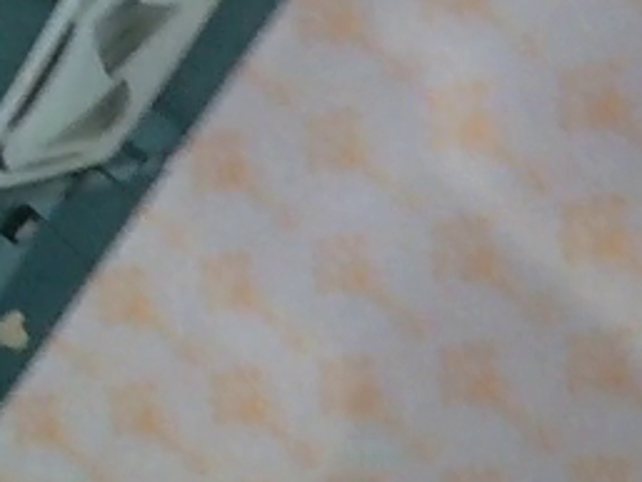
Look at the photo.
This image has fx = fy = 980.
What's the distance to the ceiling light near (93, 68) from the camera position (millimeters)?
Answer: 3186 mm
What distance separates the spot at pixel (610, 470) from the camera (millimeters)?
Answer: 702 mm
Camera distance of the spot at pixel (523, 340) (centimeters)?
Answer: 70.7 cm
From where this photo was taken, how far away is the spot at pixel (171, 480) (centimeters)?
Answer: 82.3 cm
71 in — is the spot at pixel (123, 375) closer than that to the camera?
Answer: yep
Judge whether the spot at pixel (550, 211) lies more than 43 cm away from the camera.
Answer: yep
